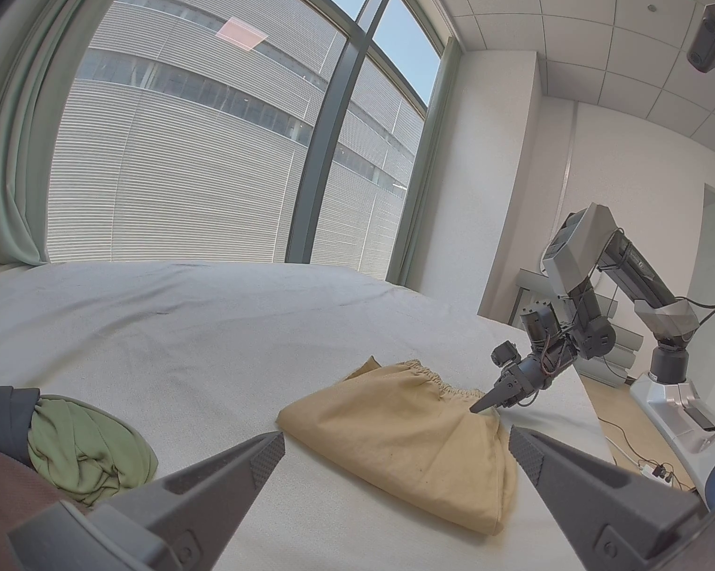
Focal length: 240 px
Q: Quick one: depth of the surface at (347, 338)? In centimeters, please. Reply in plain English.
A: In this image, the depth of the surface at (347, 338) is roughly 53.6 cm.
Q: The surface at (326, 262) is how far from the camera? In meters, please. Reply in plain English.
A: The z-distance from the camera to the surface at (326, 262) is 1.762 m.
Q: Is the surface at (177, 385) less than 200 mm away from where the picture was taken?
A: nope
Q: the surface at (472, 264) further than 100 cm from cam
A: yep
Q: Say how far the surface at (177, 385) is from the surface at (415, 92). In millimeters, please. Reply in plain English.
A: The Euclidean distance from the surface at (177, 385) to the surface at (415, 92) measures 2636 mm.
